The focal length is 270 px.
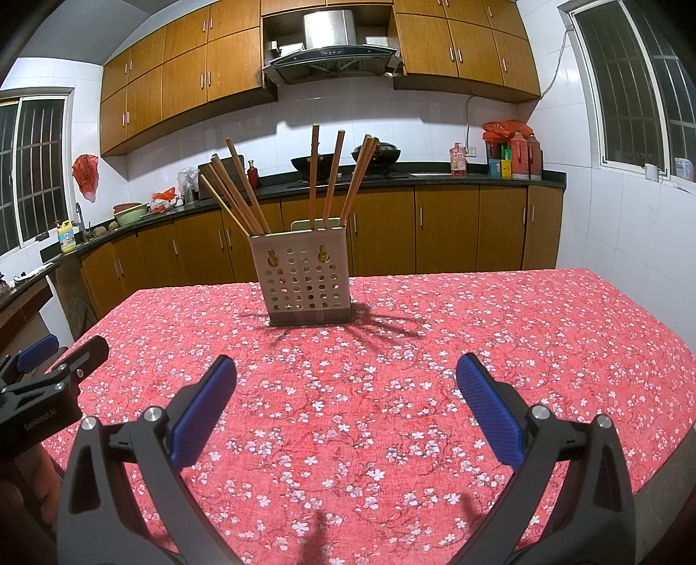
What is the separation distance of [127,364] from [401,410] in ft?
1.327

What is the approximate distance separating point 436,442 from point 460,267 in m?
1.556

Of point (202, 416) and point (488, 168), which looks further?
point (488, 168)

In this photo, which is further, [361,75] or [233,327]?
[361,75]

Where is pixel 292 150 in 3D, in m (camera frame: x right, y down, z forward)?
(-0.406, -0.999, 1.805)

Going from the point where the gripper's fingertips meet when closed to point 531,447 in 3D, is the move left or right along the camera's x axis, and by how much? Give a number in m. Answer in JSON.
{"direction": "right", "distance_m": 0.046}

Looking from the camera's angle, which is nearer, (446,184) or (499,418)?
(499,418)

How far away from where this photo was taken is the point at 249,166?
1822mm

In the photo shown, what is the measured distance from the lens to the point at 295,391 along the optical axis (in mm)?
270

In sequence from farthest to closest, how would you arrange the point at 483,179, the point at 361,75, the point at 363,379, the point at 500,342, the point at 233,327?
the point at 361,75 > the point at 483,179 > the point at 233,327 > the point at 500,342 > the point at 363,379

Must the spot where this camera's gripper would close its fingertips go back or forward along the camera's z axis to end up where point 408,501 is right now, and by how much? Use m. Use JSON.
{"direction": "forward", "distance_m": 0.019}

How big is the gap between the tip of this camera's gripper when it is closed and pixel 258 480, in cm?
15.4

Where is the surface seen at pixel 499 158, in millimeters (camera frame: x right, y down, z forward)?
(1213, -989, 1699)

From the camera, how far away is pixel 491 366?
0.270 meters

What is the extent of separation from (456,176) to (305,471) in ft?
5.815

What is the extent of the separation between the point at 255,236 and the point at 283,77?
177.0 centimetres

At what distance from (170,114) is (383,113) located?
1.583 m

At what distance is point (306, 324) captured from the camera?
1.293 ft

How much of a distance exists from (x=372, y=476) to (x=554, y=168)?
7.186ft

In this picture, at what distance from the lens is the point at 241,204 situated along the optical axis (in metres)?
0.307

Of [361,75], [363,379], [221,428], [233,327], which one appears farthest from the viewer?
[361,75]

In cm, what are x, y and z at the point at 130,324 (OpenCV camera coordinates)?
(-44.7, 8.5, 41.4)

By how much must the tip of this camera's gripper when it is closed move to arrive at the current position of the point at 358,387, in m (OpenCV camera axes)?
(0.011, 0.075, 0.142)

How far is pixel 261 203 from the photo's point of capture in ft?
4.657

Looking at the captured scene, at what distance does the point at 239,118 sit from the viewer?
1.684m

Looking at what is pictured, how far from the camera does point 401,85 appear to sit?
4.977 ft

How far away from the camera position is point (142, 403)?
236 mm
